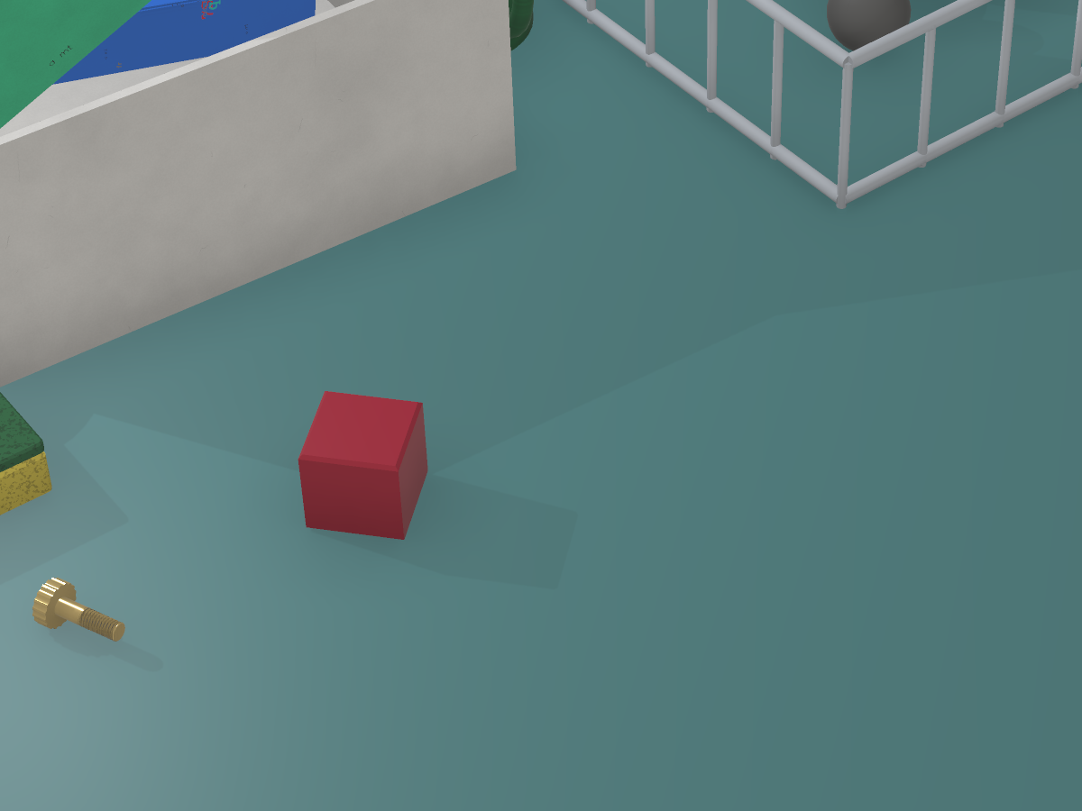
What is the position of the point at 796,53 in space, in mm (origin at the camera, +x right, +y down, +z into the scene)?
(122, -169, 1409)

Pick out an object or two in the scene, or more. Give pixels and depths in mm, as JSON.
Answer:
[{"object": "cube", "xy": [363, 465], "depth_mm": 1148}]

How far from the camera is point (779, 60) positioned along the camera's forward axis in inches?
51.61

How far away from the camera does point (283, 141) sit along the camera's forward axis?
125.9cm

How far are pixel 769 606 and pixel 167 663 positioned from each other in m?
0.233

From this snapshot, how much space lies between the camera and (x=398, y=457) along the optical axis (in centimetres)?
115.0

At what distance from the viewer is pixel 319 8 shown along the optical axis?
1.444m

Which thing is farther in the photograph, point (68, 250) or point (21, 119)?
point (21, 119)

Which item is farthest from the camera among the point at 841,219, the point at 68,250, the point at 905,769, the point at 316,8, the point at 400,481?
the point at 316,8

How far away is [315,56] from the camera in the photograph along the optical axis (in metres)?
1.242

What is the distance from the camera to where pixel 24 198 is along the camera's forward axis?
119.8 centimetres

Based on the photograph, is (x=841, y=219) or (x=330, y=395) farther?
(x=841, y=219)

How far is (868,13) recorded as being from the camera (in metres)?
1.379

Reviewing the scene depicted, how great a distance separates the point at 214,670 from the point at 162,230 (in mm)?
219

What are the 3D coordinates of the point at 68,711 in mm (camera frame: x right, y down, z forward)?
(-179, 116, 1111)

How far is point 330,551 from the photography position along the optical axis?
1170mm

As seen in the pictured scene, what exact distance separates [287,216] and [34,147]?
138 mm

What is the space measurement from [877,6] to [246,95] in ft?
1.055
